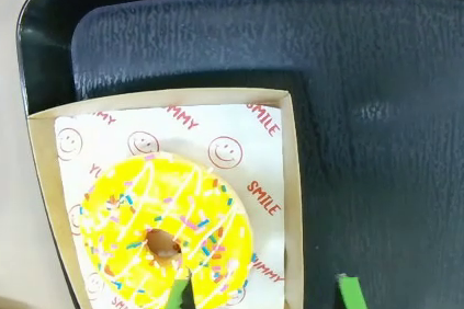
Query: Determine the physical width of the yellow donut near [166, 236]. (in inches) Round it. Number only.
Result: 3
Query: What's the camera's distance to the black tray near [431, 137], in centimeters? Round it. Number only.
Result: 19
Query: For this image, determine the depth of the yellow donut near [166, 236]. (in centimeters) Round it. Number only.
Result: 19
